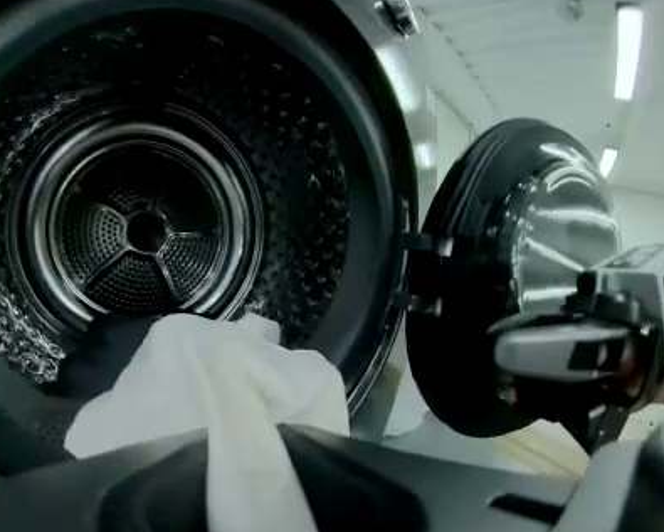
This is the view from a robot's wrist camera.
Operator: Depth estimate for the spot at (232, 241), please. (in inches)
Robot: 24 in.
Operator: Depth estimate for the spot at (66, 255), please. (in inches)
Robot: 14 in.
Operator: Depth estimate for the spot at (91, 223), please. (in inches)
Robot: 15 in.
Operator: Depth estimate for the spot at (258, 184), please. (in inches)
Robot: 24 in.
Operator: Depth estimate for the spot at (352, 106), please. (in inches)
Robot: 9 in.
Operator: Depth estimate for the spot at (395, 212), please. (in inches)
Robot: 12 in.
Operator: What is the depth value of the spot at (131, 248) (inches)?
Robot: 18 in.
